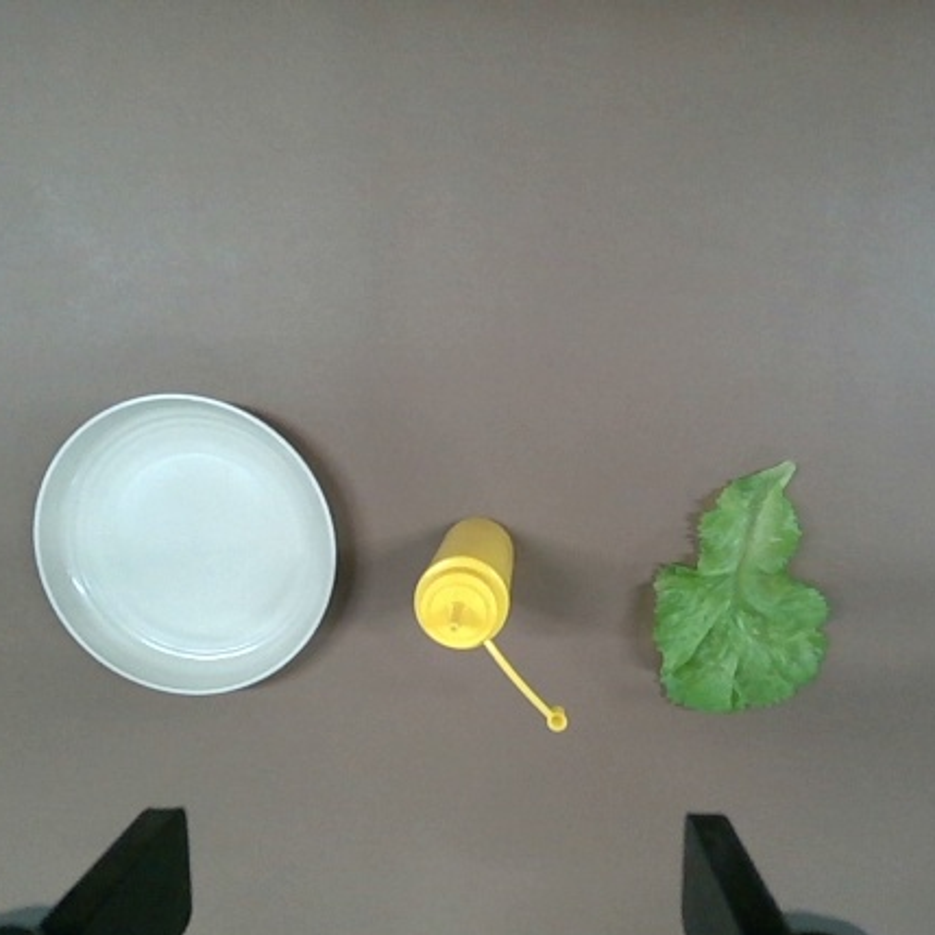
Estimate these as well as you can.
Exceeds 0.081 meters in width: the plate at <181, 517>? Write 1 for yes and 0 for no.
1

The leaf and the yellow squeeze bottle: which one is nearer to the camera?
The yellow squeeze bottle

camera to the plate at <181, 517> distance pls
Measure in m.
0.559 meters

